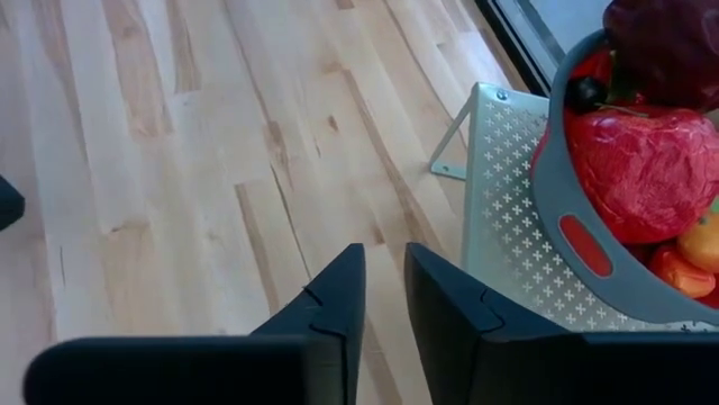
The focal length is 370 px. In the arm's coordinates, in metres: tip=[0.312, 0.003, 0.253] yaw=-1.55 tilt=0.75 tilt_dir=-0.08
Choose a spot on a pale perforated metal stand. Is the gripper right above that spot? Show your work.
Pale perforated metal stand: at (512, 260)
Where the gripper would land: (344, 323)
Gap right in the image ≈ 0.111 m
Gap up in the image ≈ 0.034 m
Image right, in the arm's axes = (cos(yaw), sin(yaw)) = (cos(-1.55), sin(-1.55)) = (0.021, -1.000)
Image up, in the arm's axes = (-sin(yaw), cos(yaw)) = (1.000, 0.021)
Move = gap right × image right + gap up × image up = 0.111 × (0.021, -1.000) + 0.034 × (1.000, 0.021) = (0.036, -0.110) m
Target = tip + move = (0.312, 0.003) + (0.036, -0.110) = (0.348, -0.107) m
Distance to move = √(0.036² + (-0.110)²) = 0.116 m
Lined up (within 0.02 m)? 0.116 ≥ 0.02, so no
